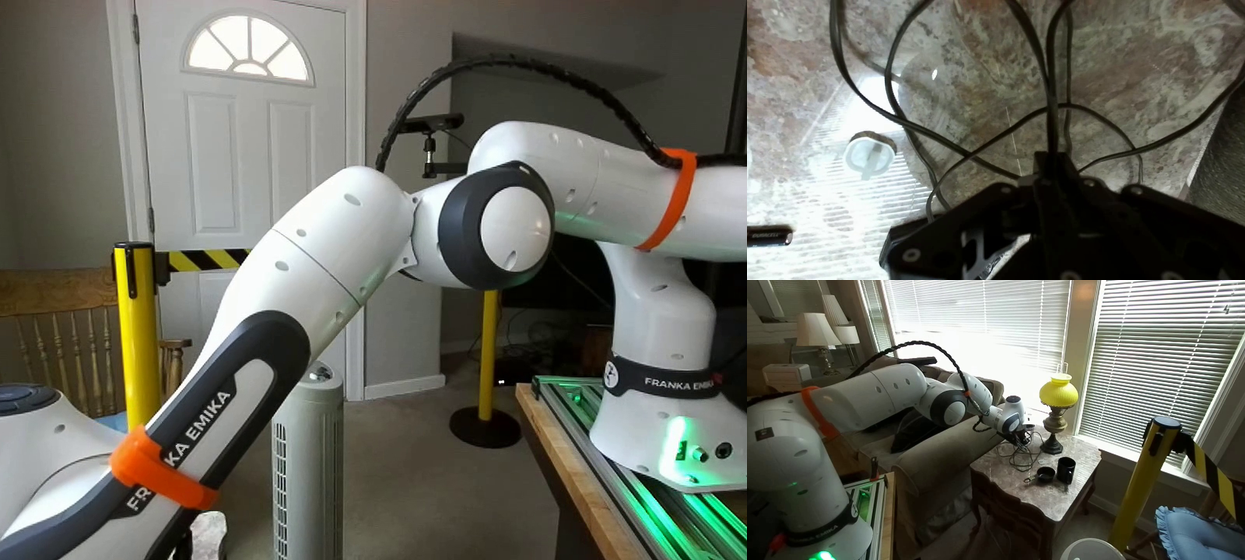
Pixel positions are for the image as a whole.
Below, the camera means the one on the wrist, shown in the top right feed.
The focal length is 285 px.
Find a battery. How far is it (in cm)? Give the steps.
Location: (769, 235)
Edges: (769, 225), (770, 245)
Size in pixels = sqrt((770 - 769)**2 + (245 - 225)**2) = 20 px
Physical size ~ 1.9 cm
Distance = focal length * physical size / size in pixels = 285 * 1.9 / 20 = 27.1 cm
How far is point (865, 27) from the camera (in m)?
0.17
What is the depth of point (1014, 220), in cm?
12.2
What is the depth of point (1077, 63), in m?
0.20
